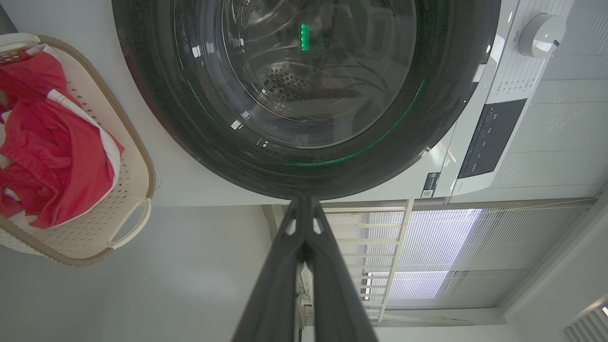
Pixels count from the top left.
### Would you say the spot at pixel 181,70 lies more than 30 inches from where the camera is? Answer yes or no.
no

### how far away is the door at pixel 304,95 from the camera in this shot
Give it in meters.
Maybe 0.39 meters.

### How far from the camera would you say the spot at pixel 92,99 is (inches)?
Looks like 14 inches.

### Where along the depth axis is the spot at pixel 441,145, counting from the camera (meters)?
Looks like 0.40 meters.

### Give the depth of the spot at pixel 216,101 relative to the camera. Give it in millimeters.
369 millimeters.

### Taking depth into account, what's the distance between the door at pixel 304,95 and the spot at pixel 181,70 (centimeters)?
Roughly 19 centimeters.

